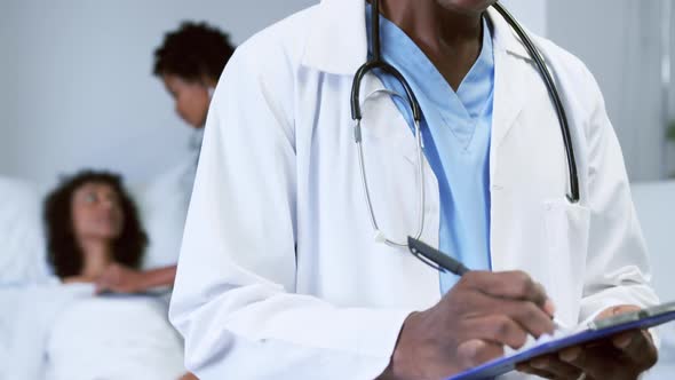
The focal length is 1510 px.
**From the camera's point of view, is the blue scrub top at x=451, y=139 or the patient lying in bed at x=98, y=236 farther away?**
The patient lying in bed.

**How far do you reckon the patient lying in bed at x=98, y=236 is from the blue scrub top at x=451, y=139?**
About 1.68 m.

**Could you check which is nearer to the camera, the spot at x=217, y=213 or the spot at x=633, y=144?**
The spot at x=217, y=213.

